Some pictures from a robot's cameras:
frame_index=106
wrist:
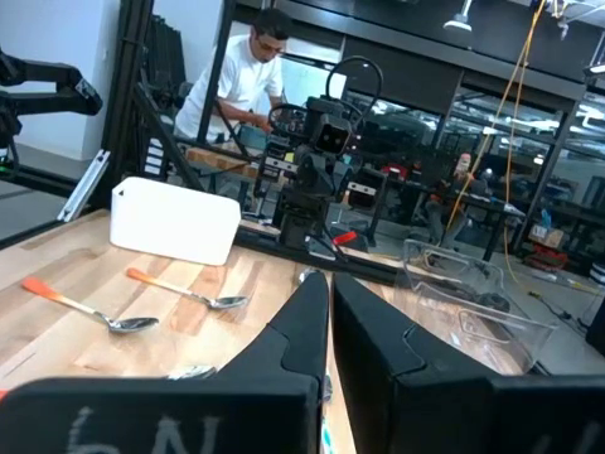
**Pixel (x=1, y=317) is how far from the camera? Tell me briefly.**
It's 1.2 feet away.

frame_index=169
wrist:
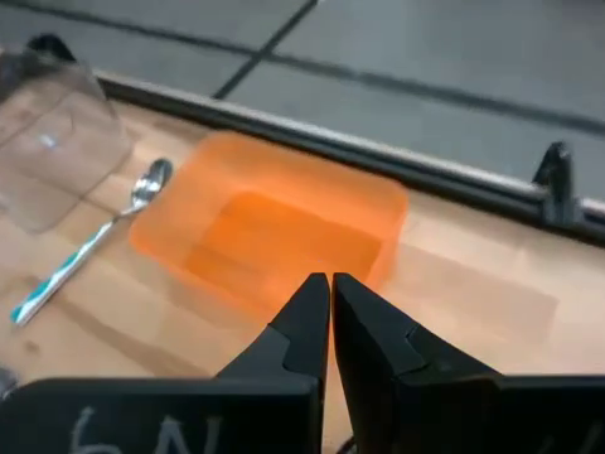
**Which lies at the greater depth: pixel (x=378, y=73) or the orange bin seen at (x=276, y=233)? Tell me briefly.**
That's pixel (x=378, y=73).

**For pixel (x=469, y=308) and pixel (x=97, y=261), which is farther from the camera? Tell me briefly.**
Pixel (x=97, y=261).

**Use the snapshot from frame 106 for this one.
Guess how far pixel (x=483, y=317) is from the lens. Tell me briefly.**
Roughly 1.6 feet.

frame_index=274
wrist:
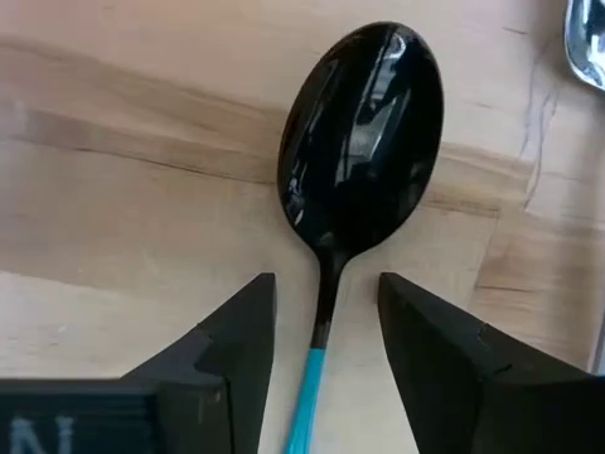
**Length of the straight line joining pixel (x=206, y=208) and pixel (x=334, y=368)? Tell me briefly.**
They're about 0.2 feet apart.

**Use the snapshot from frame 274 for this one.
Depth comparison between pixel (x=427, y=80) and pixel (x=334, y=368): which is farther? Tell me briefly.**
Pixel (x=334, y=368), it's more distant.

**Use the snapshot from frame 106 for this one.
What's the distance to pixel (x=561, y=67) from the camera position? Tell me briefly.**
Pixel (x=561, y=67) sits about 11.6 feet away.

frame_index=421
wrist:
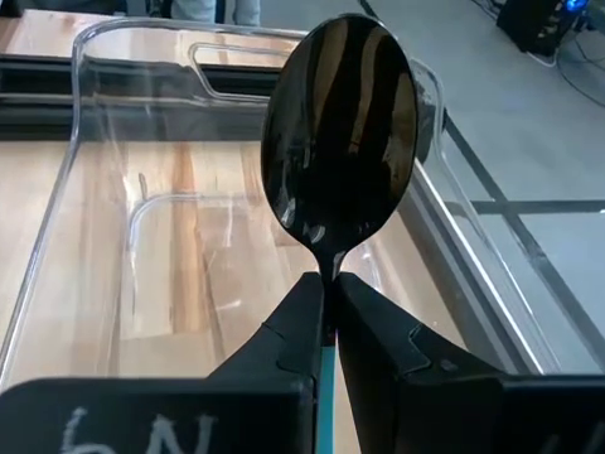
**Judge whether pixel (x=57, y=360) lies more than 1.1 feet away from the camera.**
no

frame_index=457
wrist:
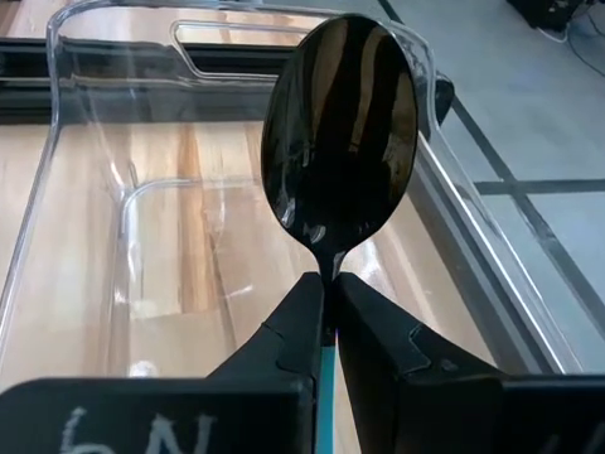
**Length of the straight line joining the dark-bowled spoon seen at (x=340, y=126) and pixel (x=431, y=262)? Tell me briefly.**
It's about 0.6 feet.

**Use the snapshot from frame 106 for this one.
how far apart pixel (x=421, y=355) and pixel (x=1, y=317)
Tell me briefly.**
Straight line: 1.3 feet.

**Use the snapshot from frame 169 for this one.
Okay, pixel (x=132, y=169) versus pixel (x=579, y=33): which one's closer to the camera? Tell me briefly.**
It looks like pixel (x=132, y=169) is nearer.

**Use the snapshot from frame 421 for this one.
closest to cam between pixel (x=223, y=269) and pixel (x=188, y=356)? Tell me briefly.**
Pixel (x=188, y=356) is closer to the camera.

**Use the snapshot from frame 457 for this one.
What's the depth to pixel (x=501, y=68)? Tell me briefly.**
7.5 feet, roughly.

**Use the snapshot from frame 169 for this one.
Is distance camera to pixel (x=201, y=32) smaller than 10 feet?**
yes

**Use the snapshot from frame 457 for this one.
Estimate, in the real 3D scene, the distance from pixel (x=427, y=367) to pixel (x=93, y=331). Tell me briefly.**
Somewhere around 0.6 feet.

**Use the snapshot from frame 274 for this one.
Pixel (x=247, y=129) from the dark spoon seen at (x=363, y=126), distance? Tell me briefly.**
That's roughly 0.1 feet.

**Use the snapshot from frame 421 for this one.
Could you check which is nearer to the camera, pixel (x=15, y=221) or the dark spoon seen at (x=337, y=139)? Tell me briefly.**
The closer one is the dark spoon seen at (x=337, y=139).

